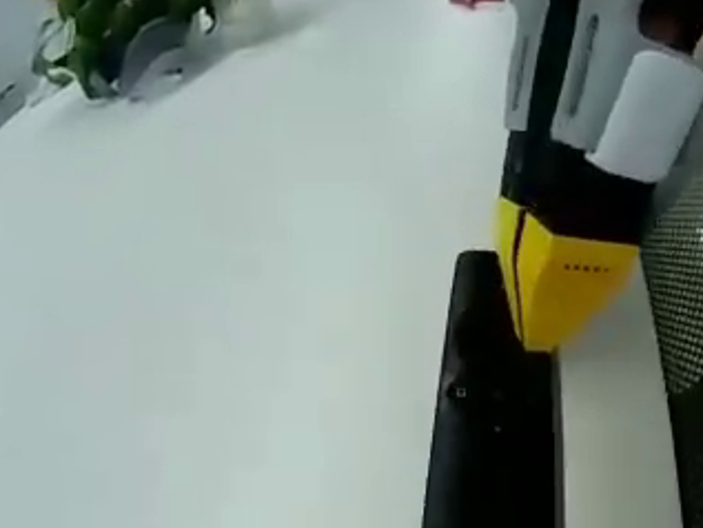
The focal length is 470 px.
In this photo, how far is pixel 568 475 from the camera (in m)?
0.12

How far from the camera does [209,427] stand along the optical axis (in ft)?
0.55

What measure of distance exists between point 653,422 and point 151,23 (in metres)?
0.59

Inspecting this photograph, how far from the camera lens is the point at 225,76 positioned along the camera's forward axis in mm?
490

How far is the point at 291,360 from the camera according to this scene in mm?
182

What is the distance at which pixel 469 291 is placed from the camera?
16.9 cm

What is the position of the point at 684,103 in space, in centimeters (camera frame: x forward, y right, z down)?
(7.8, 6.7, -3.8)

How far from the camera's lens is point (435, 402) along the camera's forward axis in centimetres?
15.6

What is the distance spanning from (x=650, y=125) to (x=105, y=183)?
1.274ft

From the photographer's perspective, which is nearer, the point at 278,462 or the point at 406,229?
the point at 278,462

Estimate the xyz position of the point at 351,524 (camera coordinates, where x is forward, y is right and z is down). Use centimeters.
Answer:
(13.0, -0.4, 7.9)

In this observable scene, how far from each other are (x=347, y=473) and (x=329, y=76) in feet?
1.20

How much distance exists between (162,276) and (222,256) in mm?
36

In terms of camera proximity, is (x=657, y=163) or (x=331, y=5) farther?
(x=331, y=5)

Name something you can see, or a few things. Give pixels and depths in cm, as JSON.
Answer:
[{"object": "black remote", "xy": [488, 469], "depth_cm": 12.2}, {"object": "white table", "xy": [156, 358], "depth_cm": 19.9}]

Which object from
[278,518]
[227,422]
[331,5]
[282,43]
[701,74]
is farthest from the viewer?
[331,5]

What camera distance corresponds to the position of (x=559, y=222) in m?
0.11

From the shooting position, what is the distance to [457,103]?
0.33 meters
